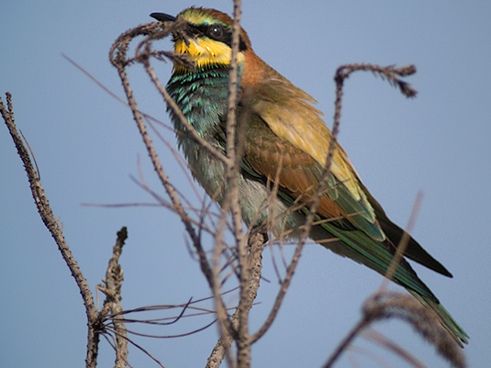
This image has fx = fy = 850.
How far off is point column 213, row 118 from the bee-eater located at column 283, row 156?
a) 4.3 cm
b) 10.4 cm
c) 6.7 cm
a) 4.3 cm

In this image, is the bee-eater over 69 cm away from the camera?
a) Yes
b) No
b) No

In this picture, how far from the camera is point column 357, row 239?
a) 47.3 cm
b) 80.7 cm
a) 47.3 cm

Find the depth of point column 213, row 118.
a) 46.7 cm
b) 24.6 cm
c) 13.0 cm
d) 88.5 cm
a) 46.7 cm

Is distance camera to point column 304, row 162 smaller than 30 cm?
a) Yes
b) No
b) No

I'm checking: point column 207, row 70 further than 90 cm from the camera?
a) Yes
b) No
b) No

